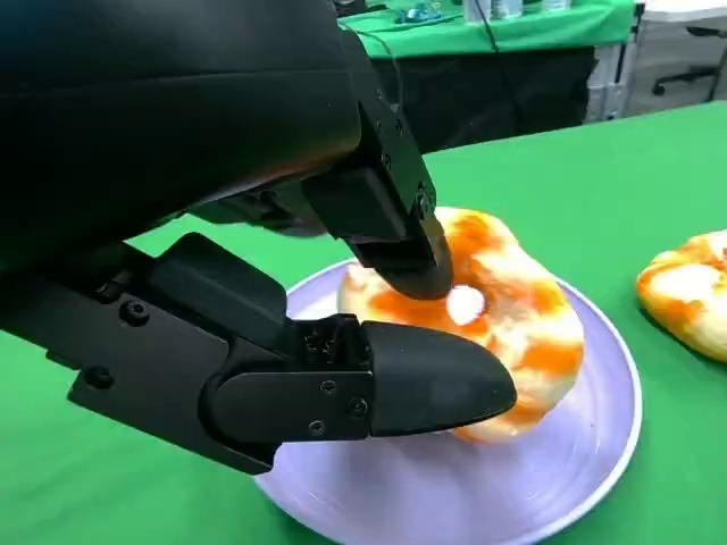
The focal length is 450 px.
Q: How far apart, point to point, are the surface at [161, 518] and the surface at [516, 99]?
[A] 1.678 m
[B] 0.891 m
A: [B] 0.891 m
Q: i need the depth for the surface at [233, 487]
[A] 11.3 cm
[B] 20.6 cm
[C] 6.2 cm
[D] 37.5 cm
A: [B] 20.6 cm
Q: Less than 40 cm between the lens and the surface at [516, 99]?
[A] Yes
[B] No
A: [B] No
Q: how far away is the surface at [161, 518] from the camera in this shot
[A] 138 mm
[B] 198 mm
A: [B] 198 mm
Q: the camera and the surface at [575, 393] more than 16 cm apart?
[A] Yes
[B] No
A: [A] Yes
